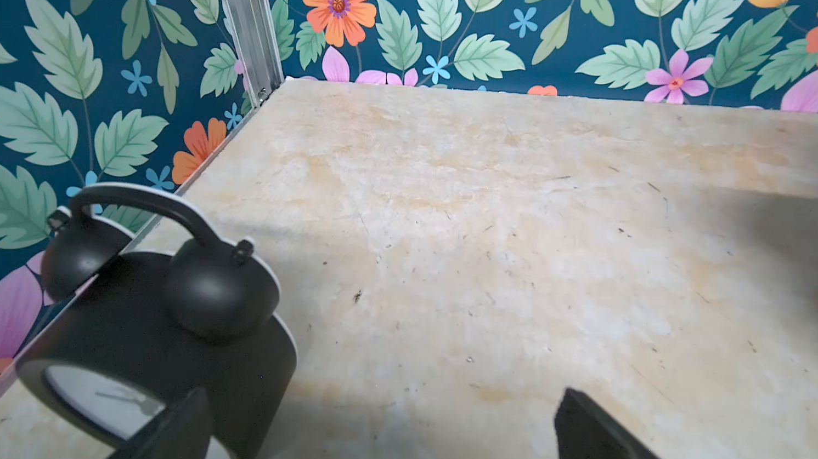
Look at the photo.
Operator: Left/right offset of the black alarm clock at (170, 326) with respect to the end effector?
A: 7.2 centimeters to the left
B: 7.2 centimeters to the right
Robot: A
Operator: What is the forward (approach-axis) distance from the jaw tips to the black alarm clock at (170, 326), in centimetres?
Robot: 2.8 centimeters
